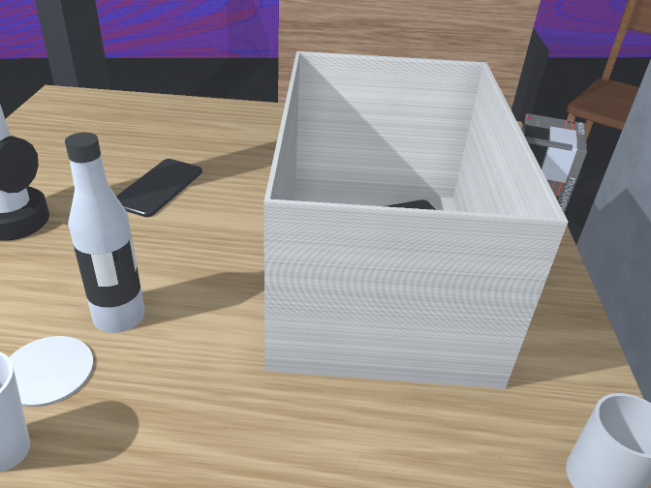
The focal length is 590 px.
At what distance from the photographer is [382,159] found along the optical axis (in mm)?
900

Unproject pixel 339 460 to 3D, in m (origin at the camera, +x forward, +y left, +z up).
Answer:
(0.558, -0.013, -0.205)

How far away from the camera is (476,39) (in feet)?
6.203

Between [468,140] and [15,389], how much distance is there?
0.659 metres

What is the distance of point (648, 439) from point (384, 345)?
251 mm

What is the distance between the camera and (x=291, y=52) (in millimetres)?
1956

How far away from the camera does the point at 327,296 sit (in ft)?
1.868

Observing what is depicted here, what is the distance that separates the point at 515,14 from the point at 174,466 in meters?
1.746

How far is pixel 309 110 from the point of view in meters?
0.856

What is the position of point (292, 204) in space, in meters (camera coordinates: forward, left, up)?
(0.506, 0.029, 0.034)

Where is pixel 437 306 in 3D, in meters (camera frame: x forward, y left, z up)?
(0.572, -0.108, -0.060)

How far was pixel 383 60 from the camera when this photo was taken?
31.81 inches

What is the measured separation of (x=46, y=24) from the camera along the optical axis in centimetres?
195.4

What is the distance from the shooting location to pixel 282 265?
21.57 inches

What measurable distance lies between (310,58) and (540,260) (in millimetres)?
441

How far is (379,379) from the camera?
63.9 centimetres

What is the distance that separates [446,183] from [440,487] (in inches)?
19.74

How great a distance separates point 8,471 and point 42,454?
0.098 feet
